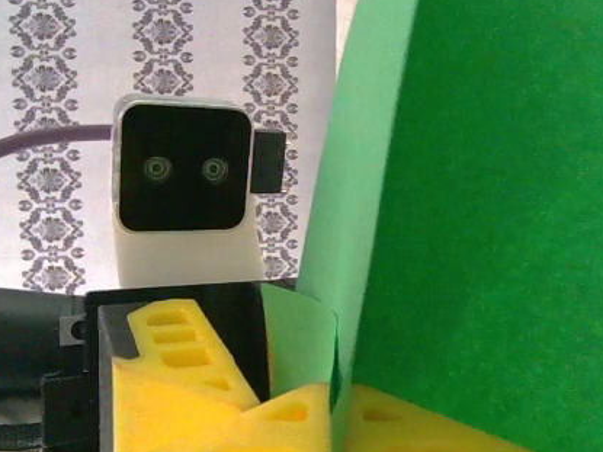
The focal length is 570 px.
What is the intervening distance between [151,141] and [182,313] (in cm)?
5.8

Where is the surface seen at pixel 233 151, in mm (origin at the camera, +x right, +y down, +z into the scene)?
(-23, -25, 192)

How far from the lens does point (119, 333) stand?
0.144 meters

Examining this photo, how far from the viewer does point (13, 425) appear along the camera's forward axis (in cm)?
24.3

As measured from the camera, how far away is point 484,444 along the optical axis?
0.230 feet

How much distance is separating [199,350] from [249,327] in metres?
0.048

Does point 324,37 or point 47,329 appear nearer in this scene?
point 47,329

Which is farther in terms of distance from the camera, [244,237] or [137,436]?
[244,237]

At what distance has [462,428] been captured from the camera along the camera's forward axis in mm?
75

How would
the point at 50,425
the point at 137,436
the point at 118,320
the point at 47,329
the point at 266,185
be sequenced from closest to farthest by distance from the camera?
the point at 137,436 < the point at 118,320 < the point at 50,425 < the point at 266,185 < the point at 47,329

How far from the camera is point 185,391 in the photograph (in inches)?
4.64

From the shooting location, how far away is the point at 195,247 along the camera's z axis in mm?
197

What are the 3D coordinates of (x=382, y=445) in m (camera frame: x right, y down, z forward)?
(0.010, 0.027, 0.071)

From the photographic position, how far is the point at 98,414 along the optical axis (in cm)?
17.8

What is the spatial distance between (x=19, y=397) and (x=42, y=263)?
20.14 inches

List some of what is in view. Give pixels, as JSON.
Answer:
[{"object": "sheet", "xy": [565, 132]}]

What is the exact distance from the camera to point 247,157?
195 mm

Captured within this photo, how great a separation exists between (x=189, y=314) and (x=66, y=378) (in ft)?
0.162
